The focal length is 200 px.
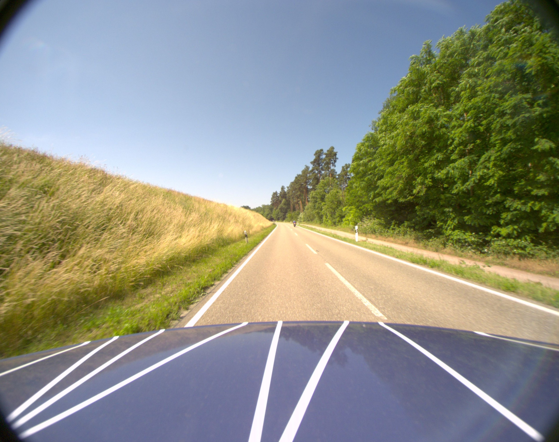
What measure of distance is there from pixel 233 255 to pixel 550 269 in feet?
42.7

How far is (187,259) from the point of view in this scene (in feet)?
26.2

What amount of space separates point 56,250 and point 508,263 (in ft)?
51.9

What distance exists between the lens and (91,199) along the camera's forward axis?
7.43m

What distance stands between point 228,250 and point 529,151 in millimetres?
13373

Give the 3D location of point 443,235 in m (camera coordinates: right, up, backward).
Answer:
(10.78, -0.84, -13.01)

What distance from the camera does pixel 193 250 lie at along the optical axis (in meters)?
7.76

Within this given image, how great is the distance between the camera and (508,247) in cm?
865

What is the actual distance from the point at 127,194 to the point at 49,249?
6237 millimetres

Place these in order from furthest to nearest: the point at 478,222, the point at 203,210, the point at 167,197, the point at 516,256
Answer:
the point at 203,210 → the point at 167,197 → the point at 478,222 → the point at 516,256

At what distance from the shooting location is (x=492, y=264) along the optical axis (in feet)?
29.9

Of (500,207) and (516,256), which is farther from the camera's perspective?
(500,207)

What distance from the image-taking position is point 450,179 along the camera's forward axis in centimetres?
900

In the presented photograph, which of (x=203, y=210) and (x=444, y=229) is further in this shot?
(x=203, y=210)

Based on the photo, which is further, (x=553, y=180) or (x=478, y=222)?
(x=478, y=222)

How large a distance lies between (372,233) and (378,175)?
24.3ft

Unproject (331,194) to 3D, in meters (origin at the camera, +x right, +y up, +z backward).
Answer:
(10.75, 5.98, -41.73)

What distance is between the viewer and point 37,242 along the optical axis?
14.3 feet

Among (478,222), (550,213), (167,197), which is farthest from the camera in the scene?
(167,197)

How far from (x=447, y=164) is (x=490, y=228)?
4.00m

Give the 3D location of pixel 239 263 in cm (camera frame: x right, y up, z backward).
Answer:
(-168, -165, -807)

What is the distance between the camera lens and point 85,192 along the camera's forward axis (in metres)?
6.93

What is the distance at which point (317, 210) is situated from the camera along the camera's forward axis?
52065 millimetres
